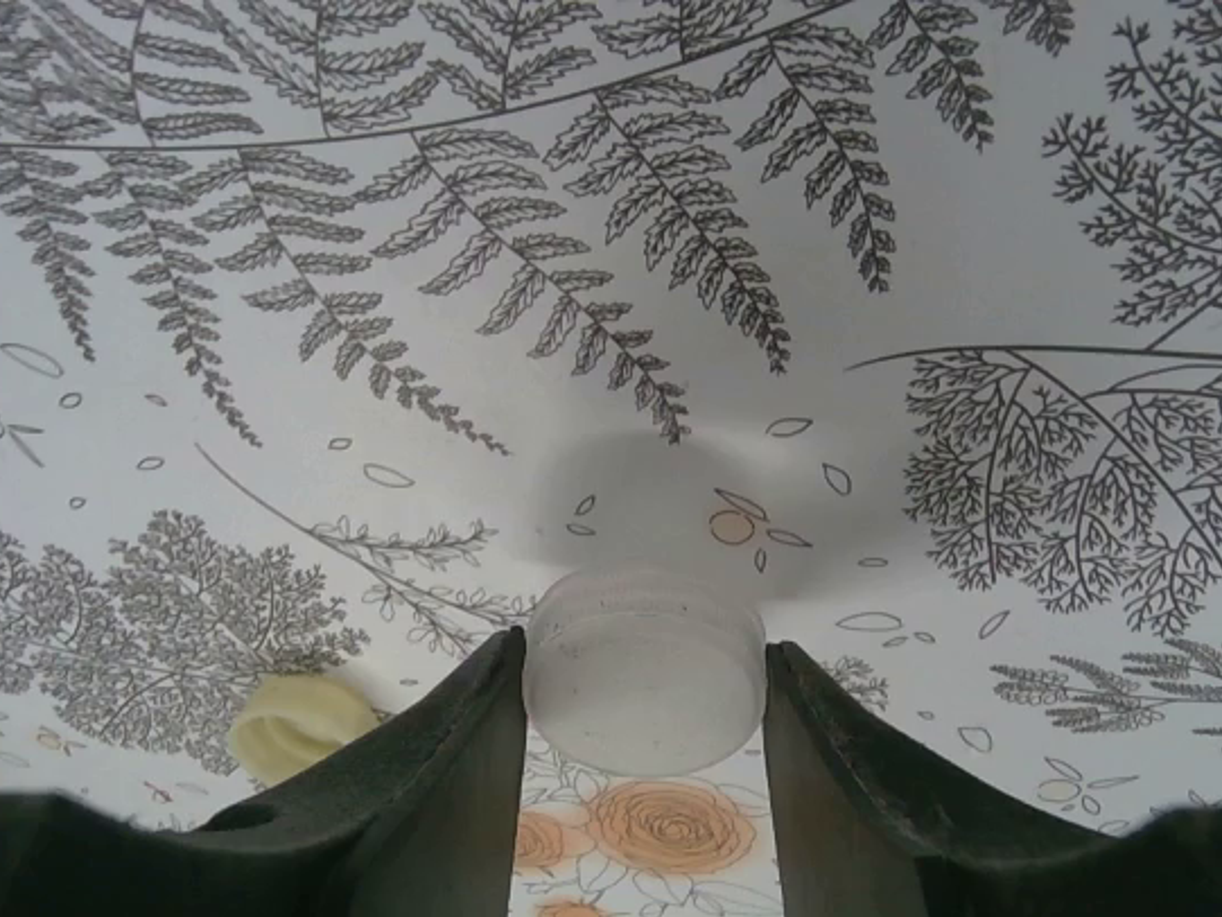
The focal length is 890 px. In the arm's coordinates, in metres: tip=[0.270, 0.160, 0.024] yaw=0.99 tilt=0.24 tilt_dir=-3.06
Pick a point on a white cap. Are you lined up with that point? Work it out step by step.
White cap: pixel (649, 665)
Going straight down, the gripper lands at: (646, 652)
Offset right in the image: about 0.003 m
Offset up in the image: about 0.010 m
Image right, in the arm's axes = (cos(yaw), sin(yaw)) = (cos(0.99), sin(0.99)) = (0.549, 0.836)
Image up, in the arm's axes = (-sin(yaw), cos(yaw)) = (-0.836, 0.549)
Move = offset right * image right + offset up * image up = 0.003 * (0.549, 0.836) + 0.010 * (-0.836, 0.549) = (-0.007, 0.008) m
New position = tip + move = (0.270, 0.160) + (-0.007, 0.008) = (0.263, 0.168) m
Length of the move = sqrt((-0.007)^2 + 0.008^2) = 0.011 m
Lined up (within 0.02 m)? 0.011 < 0.02, so yes
